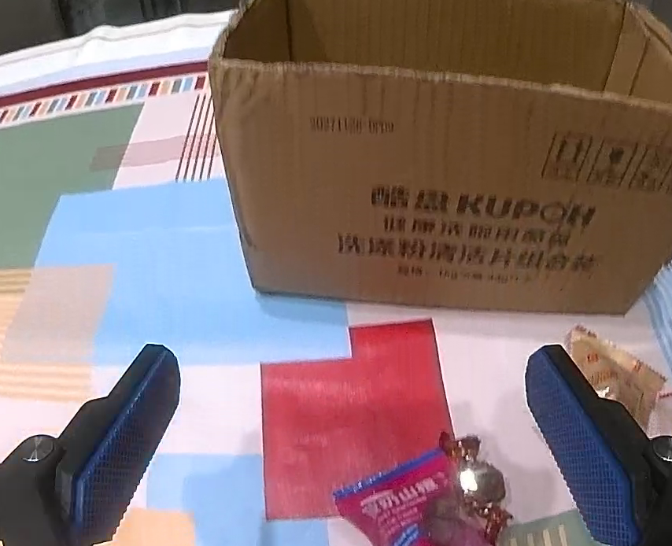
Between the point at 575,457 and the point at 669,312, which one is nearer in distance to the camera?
the point at 575,457

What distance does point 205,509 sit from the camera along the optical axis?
214mm

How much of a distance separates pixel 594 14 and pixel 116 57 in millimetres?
508

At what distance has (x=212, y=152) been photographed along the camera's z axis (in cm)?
37.4

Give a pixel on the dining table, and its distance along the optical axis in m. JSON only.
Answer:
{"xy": [106, 196], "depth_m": 0.347}

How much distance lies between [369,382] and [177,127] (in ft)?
0.923

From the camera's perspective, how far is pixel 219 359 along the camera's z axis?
264mm

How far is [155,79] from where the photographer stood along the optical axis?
455 millimetres

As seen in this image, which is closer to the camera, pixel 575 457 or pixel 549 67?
pixel 575 457

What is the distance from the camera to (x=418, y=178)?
19.7 centimetres

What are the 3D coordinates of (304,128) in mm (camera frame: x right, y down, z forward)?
(-13, -57, 184)

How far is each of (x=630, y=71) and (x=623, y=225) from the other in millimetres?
128

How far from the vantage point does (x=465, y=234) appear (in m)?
0.221

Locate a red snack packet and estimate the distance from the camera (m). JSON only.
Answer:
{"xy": [428, 533], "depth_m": 0.182}

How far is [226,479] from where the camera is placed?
22.4 cm

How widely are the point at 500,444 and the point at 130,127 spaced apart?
1.284 feet

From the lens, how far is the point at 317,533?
20.8 centimetres

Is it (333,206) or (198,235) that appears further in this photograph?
(198,235)

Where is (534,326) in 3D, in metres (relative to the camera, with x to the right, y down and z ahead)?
(0.117, 0.033, 0.269)

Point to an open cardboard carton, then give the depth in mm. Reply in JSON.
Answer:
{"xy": [459, 172], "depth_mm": 191}

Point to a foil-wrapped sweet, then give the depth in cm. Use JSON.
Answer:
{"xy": [477, 479], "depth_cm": 20.5}
